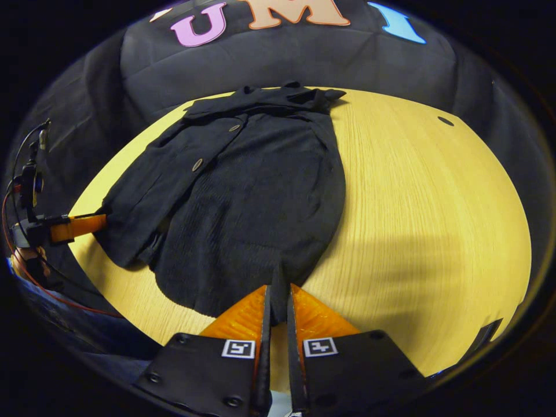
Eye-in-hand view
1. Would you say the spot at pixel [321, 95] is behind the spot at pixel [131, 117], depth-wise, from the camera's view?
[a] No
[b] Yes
a
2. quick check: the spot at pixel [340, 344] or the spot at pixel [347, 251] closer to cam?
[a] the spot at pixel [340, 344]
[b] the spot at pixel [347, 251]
a
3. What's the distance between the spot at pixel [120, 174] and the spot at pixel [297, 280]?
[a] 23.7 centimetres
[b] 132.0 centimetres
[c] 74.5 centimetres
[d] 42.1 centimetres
d
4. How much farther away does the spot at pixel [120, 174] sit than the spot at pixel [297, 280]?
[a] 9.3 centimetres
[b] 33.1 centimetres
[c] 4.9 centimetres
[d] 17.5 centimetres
d
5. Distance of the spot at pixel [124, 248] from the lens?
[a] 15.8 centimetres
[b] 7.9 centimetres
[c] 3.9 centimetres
a
